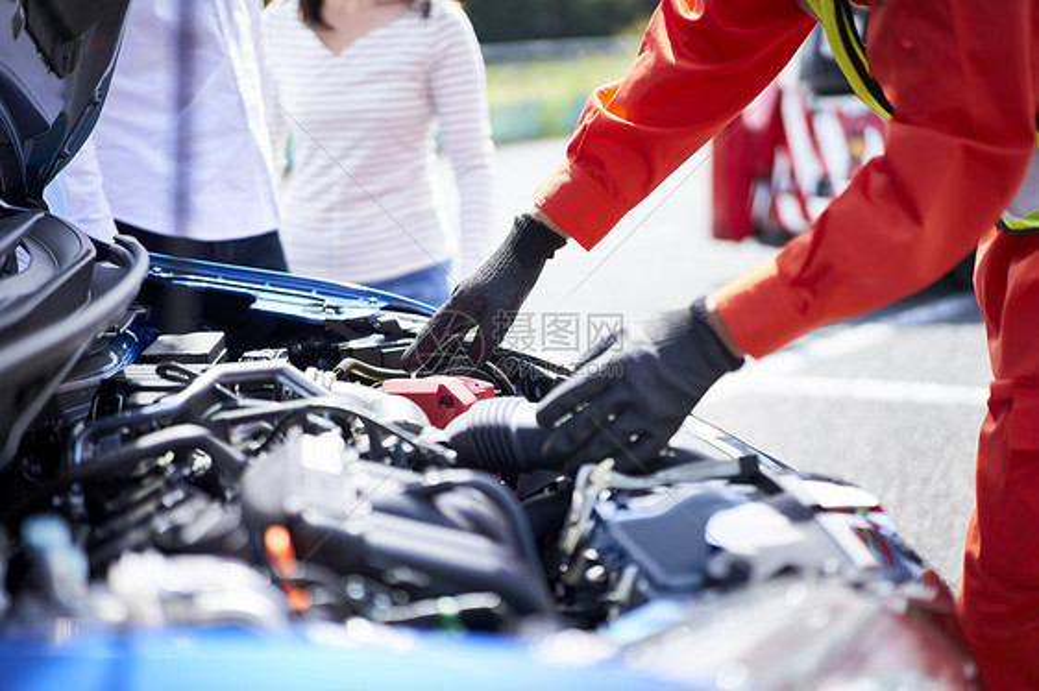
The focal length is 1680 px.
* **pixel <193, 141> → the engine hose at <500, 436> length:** 0.7 metres
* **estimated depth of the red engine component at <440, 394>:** 1.5 metres
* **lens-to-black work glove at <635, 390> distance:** 1.4 metres
